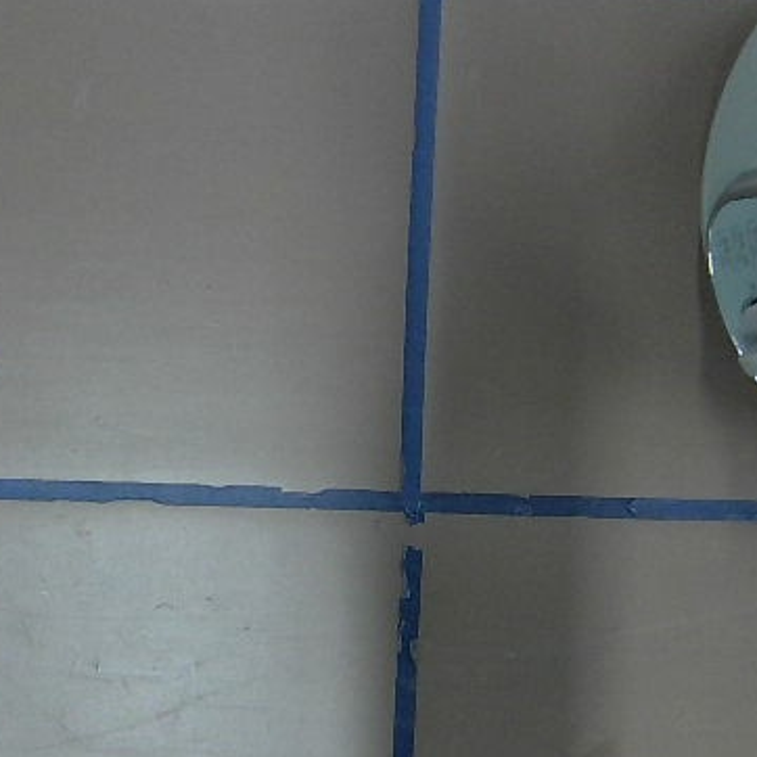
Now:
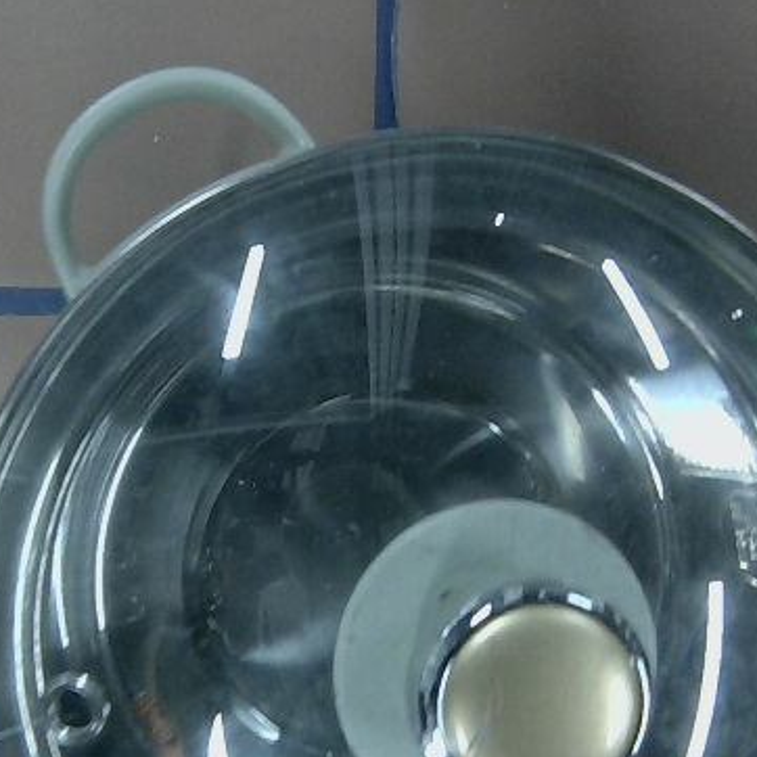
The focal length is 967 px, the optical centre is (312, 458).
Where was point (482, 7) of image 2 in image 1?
out of view
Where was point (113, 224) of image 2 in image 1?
out of view
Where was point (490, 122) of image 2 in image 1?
out of view
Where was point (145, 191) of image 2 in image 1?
out of view
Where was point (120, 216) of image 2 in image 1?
out of view
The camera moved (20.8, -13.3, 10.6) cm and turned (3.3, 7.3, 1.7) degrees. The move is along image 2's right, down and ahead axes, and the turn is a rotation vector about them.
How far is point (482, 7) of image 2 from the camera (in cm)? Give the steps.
Same point in image 1: out of view, so can't triangulate
Depth ≈ 35.9 cm
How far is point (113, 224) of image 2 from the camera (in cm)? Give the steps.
Same point in image 1: out of view, so can't triangulate
Depth ≈ 35.1 cm
